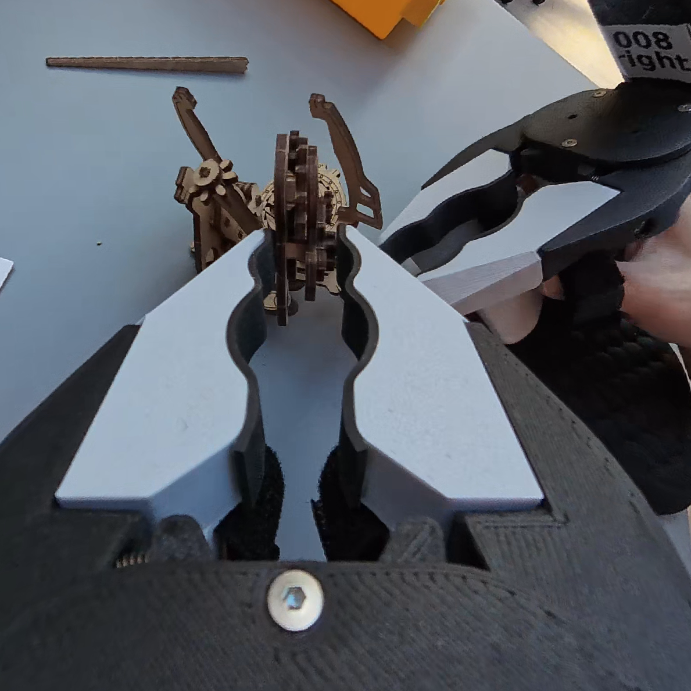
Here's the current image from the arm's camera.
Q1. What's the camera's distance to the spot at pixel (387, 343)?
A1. 92 millimeters.

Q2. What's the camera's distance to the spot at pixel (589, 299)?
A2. 205 millimeters.

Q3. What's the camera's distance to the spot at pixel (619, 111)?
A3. 196 millimeters.

